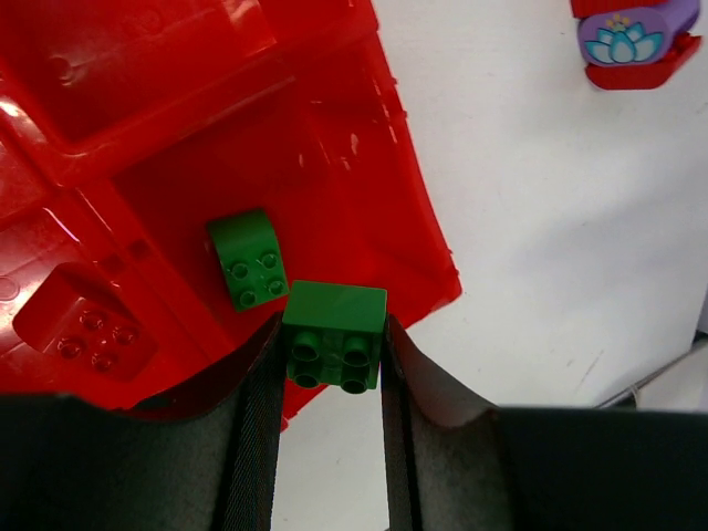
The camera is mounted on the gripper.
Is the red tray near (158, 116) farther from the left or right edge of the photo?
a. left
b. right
b
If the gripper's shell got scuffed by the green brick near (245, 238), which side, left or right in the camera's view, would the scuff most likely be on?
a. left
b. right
a
